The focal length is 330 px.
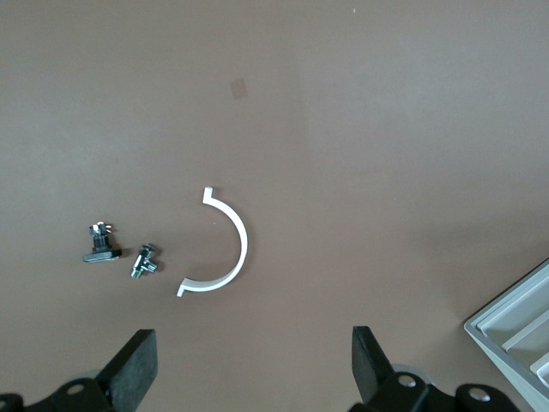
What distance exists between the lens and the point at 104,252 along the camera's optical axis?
1.819ft

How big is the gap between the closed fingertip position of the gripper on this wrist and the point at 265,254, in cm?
41.0

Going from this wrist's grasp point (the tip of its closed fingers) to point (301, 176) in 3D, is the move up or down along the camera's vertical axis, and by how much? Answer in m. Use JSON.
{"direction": "up", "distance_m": 0.117}

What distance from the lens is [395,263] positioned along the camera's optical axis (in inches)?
22.59

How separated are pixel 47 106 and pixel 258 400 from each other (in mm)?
631

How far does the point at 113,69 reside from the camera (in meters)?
0.53

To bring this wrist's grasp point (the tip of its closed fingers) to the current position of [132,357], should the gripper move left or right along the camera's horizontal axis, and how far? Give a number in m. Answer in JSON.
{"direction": "left", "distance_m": 0.045}

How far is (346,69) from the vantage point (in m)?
0.53

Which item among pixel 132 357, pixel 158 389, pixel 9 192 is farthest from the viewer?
pixel 158 389

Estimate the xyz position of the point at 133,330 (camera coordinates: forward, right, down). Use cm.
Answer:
(59.7, -26.0, 21.9)

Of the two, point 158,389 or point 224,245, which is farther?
point 158,389

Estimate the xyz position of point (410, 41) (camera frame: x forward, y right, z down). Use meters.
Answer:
(0.517, 0.209, -0.264)

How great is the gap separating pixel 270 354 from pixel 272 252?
0.19m

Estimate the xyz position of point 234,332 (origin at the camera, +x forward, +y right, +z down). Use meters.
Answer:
(0.597, -0.077, 0.221)

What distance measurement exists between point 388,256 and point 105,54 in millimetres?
570

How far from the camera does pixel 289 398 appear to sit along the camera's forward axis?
61.6 centimetres

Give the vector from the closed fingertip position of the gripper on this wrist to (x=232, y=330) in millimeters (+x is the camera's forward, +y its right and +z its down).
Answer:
(432, -71, 155)

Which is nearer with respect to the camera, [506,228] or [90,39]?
[90,39]

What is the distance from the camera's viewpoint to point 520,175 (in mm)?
548

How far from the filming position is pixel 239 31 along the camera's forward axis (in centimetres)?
51.7

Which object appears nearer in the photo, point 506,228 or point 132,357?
point 132,357

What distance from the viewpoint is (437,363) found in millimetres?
603

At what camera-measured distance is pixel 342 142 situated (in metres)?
0.54

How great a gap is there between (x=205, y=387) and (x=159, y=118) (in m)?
0.49

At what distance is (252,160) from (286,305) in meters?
0.26

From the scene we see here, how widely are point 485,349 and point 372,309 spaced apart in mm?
180

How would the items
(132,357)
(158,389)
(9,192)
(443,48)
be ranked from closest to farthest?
(132,357) → (443,48) → (9,192) → (158,389)
